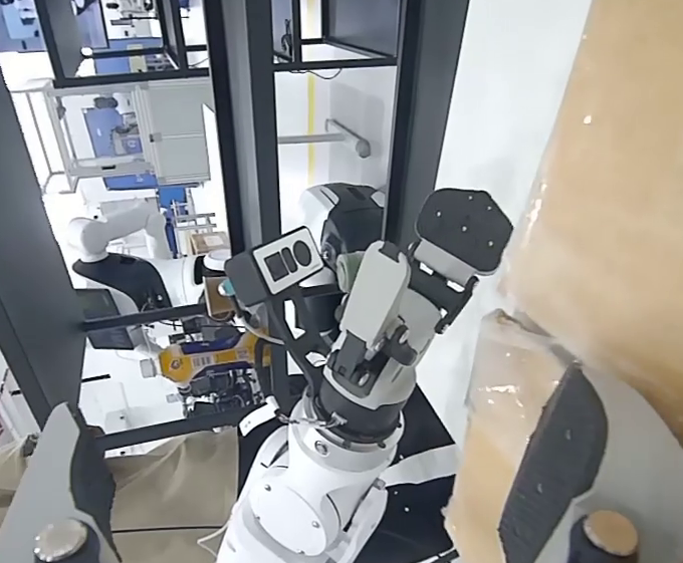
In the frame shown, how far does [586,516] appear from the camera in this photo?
70 millimetres

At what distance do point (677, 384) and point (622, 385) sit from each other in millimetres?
15

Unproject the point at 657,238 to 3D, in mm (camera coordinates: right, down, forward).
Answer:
(63, -8, 97)

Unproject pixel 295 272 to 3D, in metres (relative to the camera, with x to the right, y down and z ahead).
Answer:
(-0.032, -0.003, 0.326)

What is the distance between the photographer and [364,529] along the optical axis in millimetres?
362

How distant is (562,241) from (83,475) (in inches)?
4.75

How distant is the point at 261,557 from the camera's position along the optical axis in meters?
0.364

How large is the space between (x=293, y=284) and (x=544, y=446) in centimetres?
24.7

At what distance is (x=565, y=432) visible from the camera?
85 mm

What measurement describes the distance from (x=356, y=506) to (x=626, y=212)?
1.025 ft

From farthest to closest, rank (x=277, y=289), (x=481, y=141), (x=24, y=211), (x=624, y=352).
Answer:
(x=24, y=211) > (x=481, y=141) > (x=277, y=289) > (x=624, y=352)

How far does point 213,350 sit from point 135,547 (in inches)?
13.55

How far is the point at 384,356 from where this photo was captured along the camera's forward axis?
26.5cm

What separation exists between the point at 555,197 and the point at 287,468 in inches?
11.24

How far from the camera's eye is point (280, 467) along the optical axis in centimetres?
35.0

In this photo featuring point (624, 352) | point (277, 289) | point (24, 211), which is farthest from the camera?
point (24, 211)

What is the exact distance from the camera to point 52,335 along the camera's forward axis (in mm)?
653

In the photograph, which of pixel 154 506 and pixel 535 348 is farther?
pixel 154 506

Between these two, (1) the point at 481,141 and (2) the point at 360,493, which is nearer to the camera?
(2) the point at 360,493

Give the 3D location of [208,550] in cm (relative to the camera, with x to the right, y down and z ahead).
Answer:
(-21.4, 42.4, 71.3)

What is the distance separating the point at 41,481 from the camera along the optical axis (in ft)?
0.288

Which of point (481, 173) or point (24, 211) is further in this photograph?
point (24, 211)

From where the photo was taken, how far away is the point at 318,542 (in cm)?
34.0
